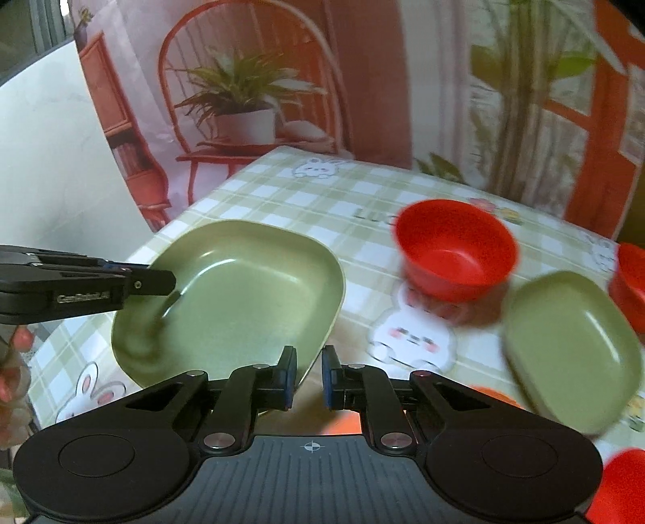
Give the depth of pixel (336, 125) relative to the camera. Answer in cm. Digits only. 48.9
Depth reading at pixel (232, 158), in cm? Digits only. 64.4
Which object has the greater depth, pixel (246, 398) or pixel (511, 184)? pixel (511, 184)
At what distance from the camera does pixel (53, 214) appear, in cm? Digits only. 76.4
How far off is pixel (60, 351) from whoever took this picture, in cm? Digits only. 26.0
